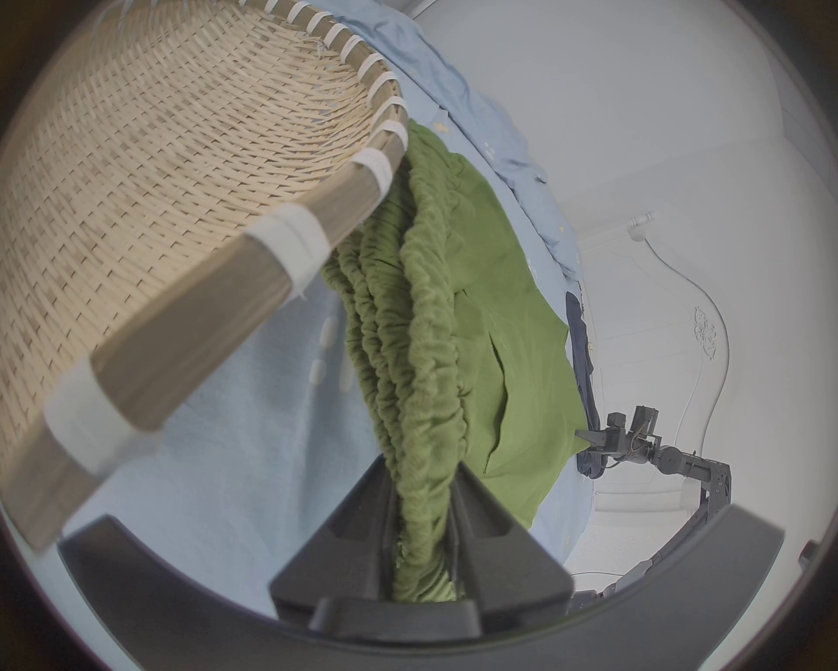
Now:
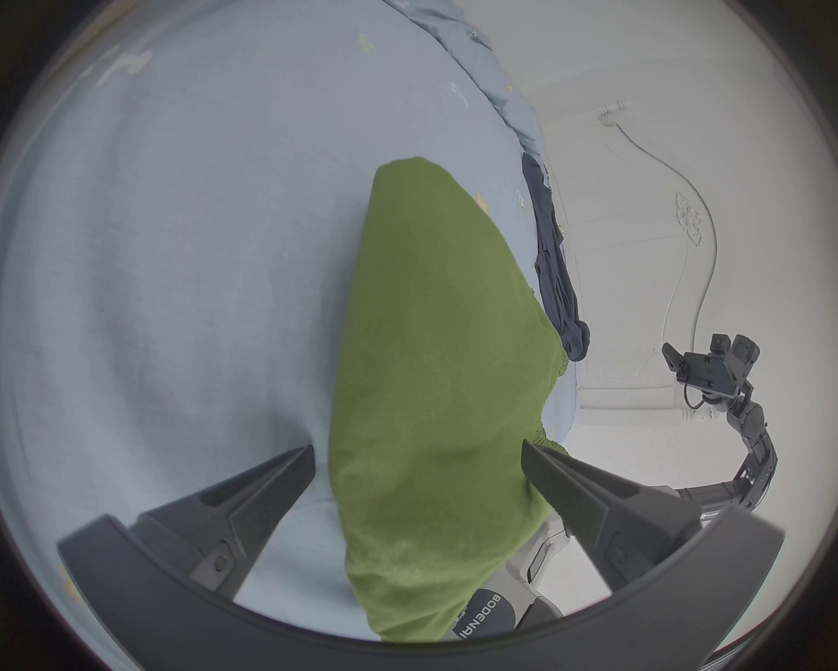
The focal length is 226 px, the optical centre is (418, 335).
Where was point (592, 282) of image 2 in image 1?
[615, 395]
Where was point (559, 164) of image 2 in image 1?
[591, 279]
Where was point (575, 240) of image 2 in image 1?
[602, 354]
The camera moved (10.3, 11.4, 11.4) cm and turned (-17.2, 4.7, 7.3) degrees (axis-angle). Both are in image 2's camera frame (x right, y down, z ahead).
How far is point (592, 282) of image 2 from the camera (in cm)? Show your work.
Same point in image 1: (615, 395)
Lens distortion: too large to triangulate
Depth by eye ~ 73.0 cm
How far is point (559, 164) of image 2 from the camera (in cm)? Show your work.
Same point in image 1: (591, 279)
Lens distortion: too large to triangulate
Depth by eye ~ 80.5 cm
